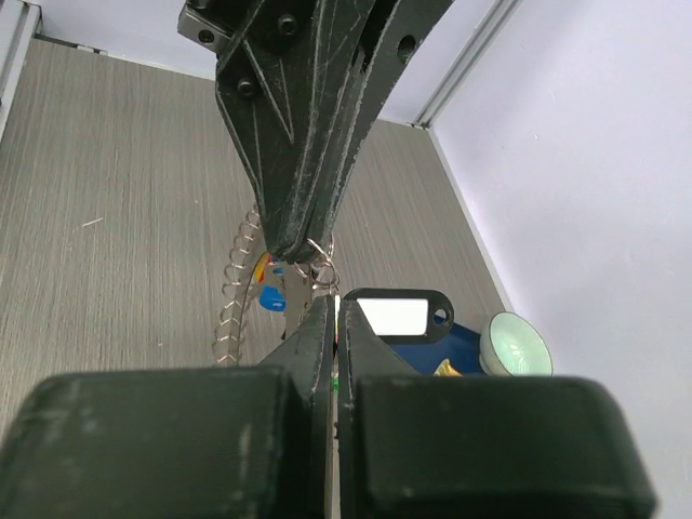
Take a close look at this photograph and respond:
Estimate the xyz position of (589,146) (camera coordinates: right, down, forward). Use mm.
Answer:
(362, -168, 628)

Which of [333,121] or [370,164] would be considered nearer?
[333,121]

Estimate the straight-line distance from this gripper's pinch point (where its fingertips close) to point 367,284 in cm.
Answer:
45.9

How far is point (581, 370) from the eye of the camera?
62.1 cm

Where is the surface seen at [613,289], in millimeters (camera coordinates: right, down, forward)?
(371, 42, 585)

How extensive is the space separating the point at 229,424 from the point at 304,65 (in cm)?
13.9

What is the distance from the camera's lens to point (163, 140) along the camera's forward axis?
1.951 ft

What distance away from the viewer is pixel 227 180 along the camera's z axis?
604 mm

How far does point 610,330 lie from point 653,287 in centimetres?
8.3

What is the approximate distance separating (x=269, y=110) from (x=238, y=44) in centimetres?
2.6

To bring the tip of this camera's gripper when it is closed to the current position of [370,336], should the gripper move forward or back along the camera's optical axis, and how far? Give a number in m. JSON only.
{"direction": "back", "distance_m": 0.045}

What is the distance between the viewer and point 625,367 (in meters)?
0.56

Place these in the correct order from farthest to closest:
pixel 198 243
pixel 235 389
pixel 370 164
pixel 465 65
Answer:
pixel 465 65, pixel 370 164, pixel 198 243, pixel 235 389

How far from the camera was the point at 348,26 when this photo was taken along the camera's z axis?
13.2 centimetres

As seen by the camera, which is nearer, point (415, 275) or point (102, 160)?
point (102, 160)

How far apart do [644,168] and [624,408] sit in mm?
322

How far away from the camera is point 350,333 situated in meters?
0.10

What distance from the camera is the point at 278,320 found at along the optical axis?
515 mm

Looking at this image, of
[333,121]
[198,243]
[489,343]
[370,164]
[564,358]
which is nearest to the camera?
[333,121]

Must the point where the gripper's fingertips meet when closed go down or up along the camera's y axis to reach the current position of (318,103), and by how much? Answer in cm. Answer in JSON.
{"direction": "up", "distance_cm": 6.7}

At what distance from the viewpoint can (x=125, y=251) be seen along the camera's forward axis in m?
0.48

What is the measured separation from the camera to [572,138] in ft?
2.14

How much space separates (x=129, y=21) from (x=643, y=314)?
0.88m

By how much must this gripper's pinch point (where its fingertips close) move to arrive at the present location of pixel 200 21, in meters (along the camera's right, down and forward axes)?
(-0.053, -0.108, 0.009)

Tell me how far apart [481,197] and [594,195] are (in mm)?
224

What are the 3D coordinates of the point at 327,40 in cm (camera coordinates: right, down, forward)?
(-0.6, -6.8, 13.0)

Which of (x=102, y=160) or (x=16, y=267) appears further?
(x=102, y=160)
